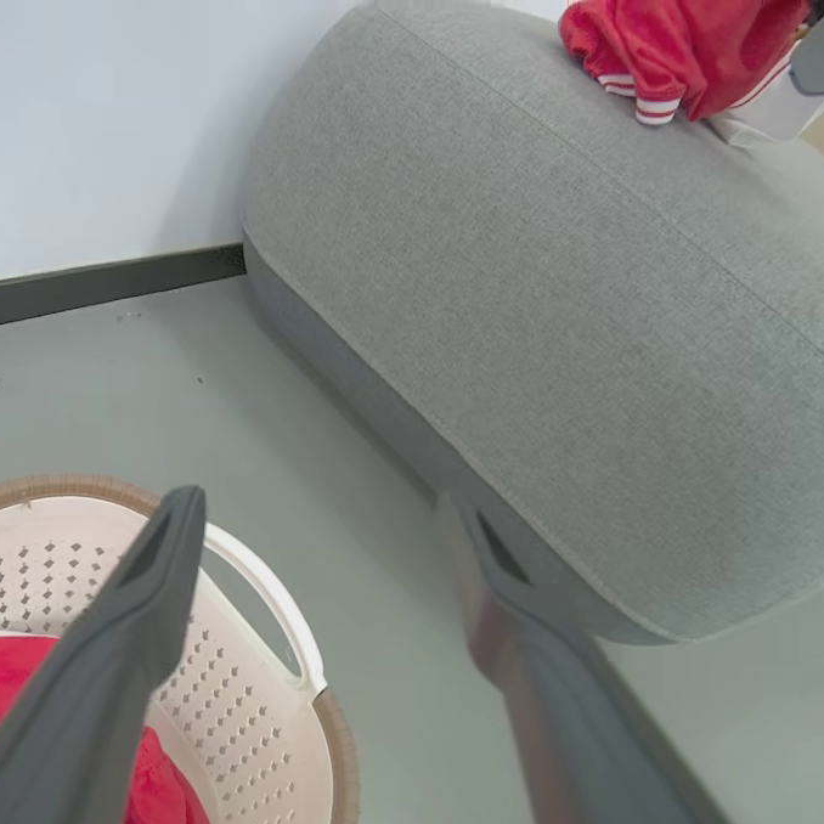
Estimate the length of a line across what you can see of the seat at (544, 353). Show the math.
Real size ≈ 34.8 cm
Edge pixels: (428, 484), (729, 147)
Size in pixels = √((729 - 428)² + (484 - 147)²) = 452 px
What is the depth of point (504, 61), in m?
0.41
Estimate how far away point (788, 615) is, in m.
0.75
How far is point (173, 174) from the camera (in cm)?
54.6
